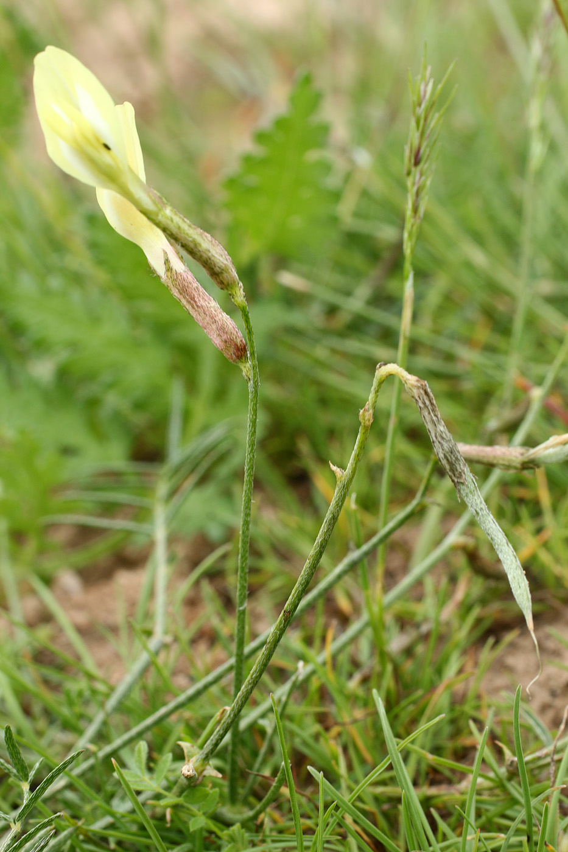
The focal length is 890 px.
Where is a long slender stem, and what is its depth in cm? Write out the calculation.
Location: (411, 229)
Edge pixels: (381, 596), (424, 55)
Apparent size = sqrt((424 - 381)^2 + (596 - 55)^2) = 543 px
Actual size: about 9.3 cm
Distance from the camera = focal length * actual size / apparent size = 890 * 9.3 / 543 = 15.2 cm
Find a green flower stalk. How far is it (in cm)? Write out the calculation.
Location: (151, 226)
Edge pixels: (53, 47), (233, 798)
Apparent size = sqrt((233 - 53)^2 + (798 - 47)^2) = 772 px
Actual size: about 10.7 cm
Distance from the camera = focal length * actual size / apparent size = 890 * 10.7 / 772 = 12.3 cm
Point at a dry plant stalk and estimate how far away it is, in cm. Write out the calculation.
Location: (466, 487)
Edge pixels: (395, 364), (538, 673)
Apparent size = sqrt((538 - 395)^2 + (673 - 364)^2) = 340 px
Actual size: about 4.8 cm
Distance from the camera = focal length * actual size / apparent size = 890 * 4.8 / 340 = 12.6 cm
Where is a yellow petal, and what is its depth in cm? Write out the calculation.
Location: (79, 121)
Edge pixels: (45, 49), (112, 187)
Apparent size = sqrt((112 - 45)^2 + (187 - 49)^2) = 153 px
Actual size: about 2.1 cm
Distance from the camera = focal length * actual size / apparent size = 890 * 2.1 / 153 = 12.2 cm
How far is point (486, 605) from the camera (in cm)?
21.6
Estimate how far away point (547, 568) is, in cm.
21.4
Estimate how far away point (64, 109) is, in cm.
12.1
